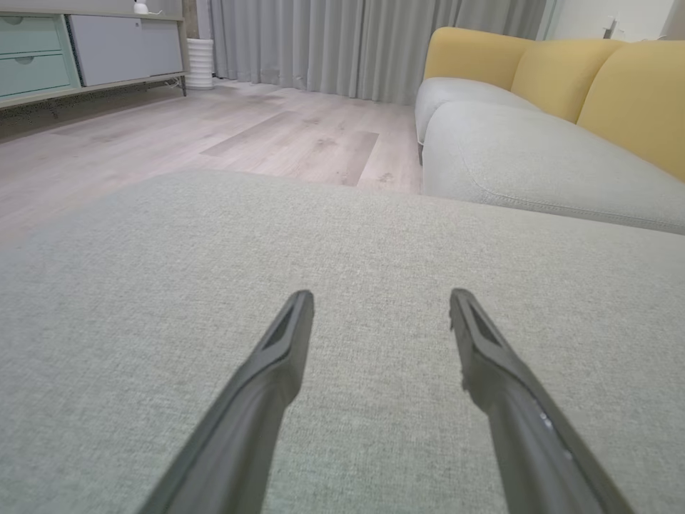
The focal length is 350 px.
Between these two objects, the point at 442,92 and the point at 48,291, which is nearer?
the point at 48,291

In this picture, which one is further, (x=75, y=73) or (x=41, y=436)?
(x=75, y=73)

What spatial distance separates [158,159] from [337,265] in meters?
1.494

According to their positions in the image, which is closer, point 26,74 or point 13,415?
point 13,415

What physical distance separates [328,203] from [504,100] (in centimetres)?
152.3

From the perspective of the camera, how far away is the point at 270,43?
132.18 inches

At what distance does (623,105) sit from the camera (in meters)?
1.069

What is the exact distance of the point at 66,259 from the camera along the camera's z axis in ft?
0.869

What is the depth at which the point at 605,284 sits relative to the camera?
0.832 ft

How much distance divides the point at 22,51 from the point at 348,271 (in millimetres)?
2015

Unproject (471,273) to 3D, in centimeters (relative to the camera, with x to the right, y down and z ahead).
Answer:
(9.8, 1.3, 25.8)

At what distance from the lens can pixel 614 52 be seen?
1.227 meters

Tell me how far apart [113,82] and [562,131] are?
2.207 meters

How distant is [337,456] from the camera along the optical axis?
0.148 metres

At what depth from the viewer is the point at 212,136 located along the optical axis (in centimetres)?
184.3

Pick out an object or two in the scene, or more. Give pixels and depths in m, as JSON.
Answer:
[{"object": "low cabinet", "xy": [31, 50], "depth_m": 1.555}]

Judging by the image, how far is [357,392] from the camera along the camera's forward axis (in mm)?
172

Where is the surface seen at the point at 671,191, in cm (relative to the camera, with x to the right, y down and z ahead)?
(63.3, -12.9, 60.2)
